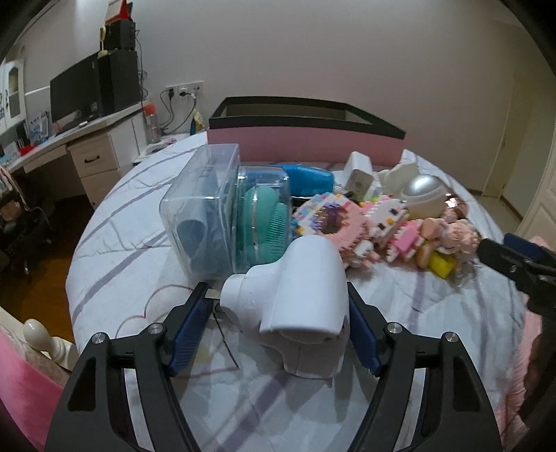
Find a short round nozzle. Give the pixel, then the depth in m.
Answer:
(295, 296), 0.071 m

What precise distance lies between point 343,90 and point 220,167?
1.47 meters

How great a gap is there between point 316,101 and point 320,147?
0.797 feet

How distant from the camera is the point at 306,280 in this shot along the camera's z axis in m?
0.07

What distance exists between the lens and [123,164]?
84.5 centimetres

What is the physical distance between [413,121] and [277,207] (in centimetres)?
187.7

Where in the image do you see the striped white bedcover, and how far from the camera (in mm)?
(139, 264), 127 mm

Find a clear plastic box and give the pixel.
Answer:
(198,212)

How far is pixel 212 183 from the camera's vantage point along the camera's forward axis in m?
0.10

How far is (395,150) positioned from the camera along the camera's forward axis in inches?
10.34

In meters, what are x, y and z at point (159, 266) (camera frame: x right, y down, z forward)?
(-0.076, 0.025, 0.128)

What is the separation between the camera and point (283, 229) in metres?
0.12

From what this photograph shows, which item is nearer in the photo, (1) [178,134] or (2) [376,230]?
(2) [376,230]

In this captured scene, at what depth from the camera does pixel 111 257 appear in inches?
5.07

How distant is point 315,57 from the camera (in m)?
1.00

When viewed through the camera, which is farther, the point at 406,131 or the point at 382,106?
the point at 406,131

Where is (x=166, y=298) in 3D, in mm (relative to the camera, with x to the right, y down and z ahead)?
(-63, 41, 110)

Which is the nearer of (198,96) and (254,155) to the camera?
(254,155)

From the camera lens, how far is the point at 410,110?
1253mm

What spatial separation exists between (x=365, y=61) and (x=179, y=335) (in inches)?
64.73
